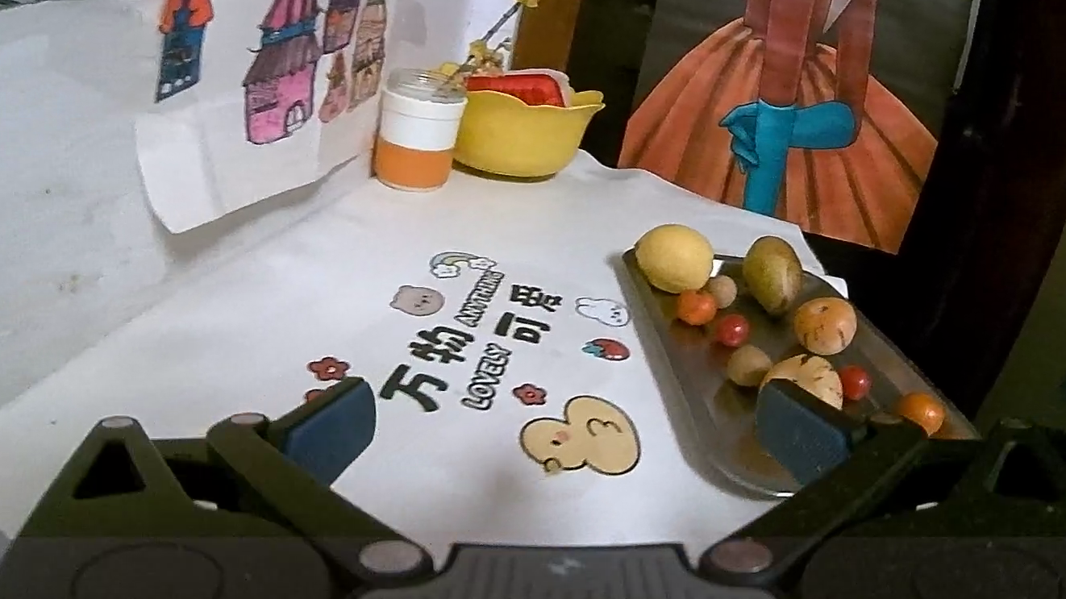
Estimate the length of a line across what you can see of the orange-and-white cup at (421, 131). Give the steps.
True size ≈ 7.6 cm
Opposite edges: (379, 123), (455, 139)
Size in pixels = √((455 - 379)² + (139 - 123)²) = 78 px
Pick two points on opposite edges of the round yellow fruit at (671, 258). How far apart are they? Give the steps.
True size ≈ 6.1 cm
Opposite edges: (638, 265), (713, 251)
Size in pixels = √((713 - 638)² + (265 - 251)²) = 76 px
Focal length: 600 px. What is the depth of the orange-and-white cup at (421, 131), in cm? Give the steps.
Distance from the camera = focal length · true size / size in pixels = 600 · 7.6 / 78 = 58.5 cm
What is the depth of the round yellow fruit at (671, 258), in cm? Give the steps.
Distance from the camera = focal length · true size / size in pixels = 600 · 6.1 / 76 = 48.2 cm
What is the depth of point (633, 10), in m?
0.961
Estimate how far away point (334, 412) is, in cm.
11.2
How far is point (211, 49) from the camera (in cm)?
29.4
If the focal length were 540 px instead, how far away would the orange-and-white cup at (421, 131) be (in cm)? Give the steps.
Distance from the camera = focal length · true size / size in pixels = 540 · 7.6 / 78 = 52.6 cm
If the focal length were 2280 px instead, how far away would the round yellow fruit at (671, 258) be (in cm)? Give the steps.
Distance from the camera = focal length · true size / size in pixels = 2280 · 6.1 / 76 = 183.0 cm
